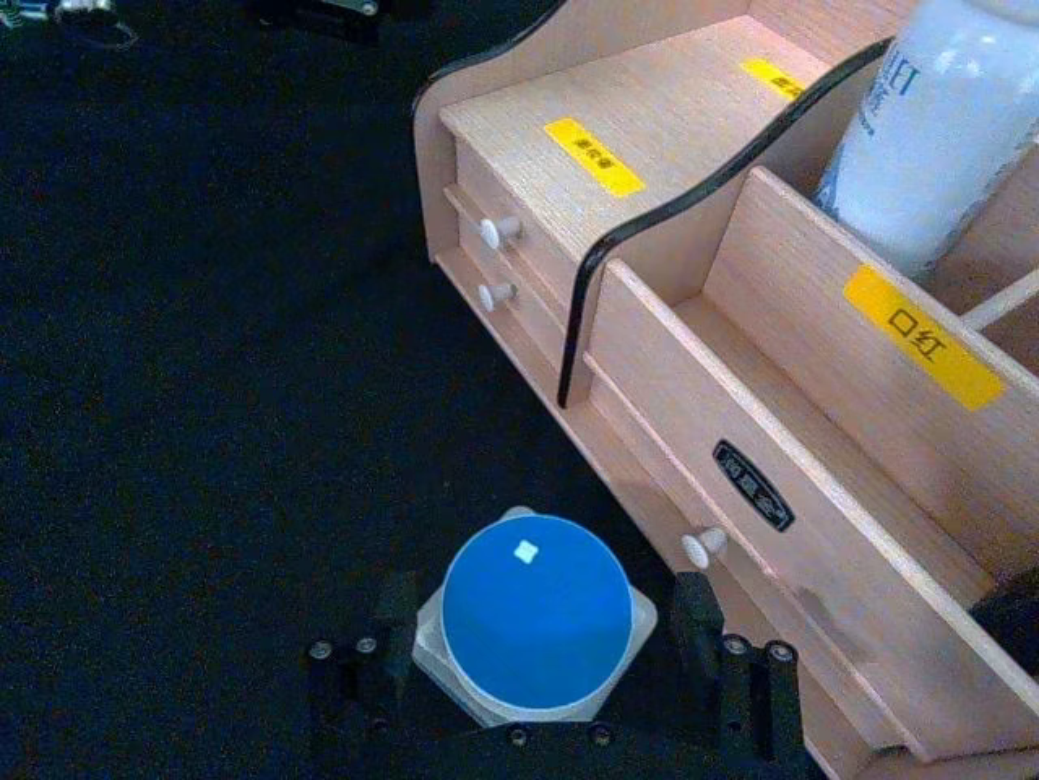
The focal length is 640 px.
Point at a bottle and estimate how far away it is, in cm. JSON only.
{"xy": [944, 125], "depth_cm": 16.2}
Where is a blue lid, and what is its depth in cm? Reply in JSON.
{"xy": [536, 592], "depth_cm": 17.7}
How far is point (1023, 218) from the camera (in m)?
0.198
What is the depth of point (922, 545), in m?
0.199
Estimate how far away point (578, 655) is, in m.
0.168
